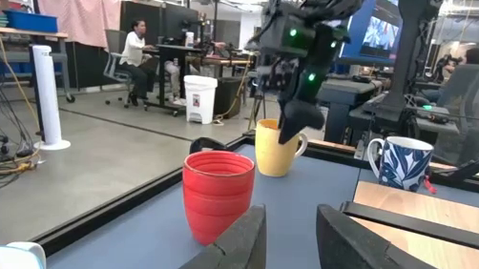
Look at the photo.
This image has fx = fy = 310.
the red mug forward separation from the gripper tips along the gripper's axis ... 9 in
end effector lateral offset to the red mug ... Left by 3 in
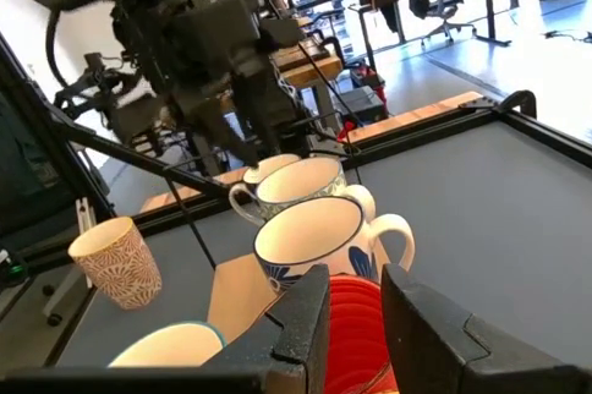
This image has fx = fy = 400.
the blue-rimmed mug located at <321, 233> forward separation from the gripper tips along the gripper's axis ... 8 in
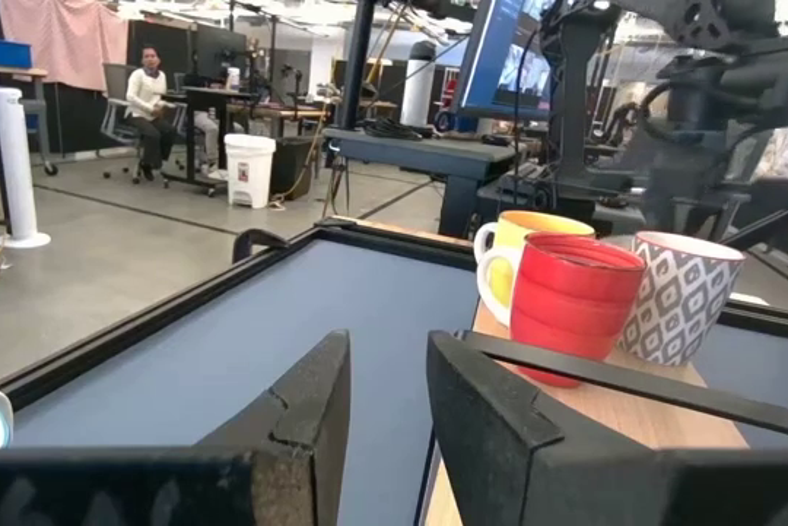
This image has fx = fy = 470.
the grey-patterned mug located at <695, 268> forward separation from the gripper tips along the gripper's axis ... 10 in
